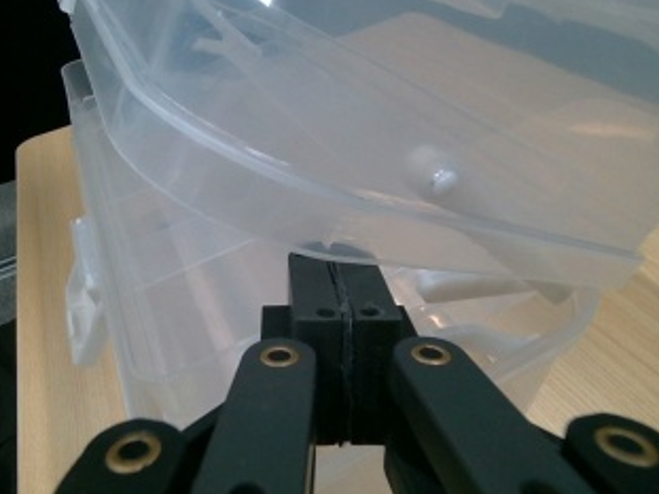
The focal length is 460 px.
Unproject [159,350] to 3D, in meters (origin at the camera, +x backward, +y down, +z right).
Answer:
(-0.268, 0.062, -0.102)

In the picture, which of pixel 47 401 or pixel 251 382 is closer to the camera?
pixel 251 382

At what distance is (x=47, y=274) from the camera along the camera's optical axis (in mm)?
367

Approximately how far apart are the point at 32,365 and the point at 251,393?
0.32 meters

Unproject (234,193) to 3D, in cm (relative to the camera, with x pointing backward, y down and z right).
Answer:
(-9.0, -1.0, -1.9)

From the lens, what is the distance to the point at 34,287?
0.36 meters

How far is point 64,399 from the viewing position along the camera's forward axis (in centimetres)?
28.2

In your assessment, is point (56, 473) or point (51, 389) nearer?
point (56, 473)

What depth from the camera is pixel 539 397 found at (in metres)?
0.27

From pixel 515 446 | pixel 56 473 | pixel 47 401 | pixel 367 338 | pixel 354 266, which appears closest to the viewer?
pixel 515 446

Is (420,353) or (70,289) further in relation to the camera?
(70,289)

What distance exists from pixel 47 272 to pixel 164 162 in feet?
1.15

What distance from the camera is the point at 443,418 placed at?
0.06m

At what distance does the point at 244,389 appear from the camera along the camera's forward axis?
62 mm

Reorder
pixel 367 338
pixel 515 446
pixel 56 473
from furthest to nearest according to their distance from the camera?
pixel 56 473
pixel 367 338
pixel 515 446

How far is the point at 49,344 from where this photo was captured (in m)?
0.31

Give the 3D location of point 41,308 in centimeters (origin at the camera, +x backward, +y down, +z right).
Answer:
(-34.0, 4.8, -22.5)

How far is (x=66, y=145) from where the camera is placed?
526 mm

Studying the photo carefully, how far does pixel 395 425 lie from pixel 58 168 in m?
0.53

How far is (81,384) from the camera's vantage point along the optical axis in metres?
0.29

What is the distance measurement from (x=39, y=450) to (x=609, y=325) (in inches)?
13.89

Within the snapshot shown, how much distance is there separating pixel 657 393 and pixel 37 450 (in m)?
0.35

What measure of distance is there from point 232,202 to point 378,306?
35 millimetres
